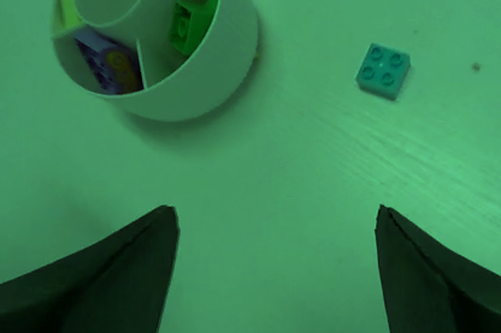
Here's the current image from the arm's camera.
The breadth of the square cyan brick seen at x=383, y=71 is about 3.5 cm.
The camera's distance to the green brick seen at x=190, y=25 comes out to 32.5 cm.
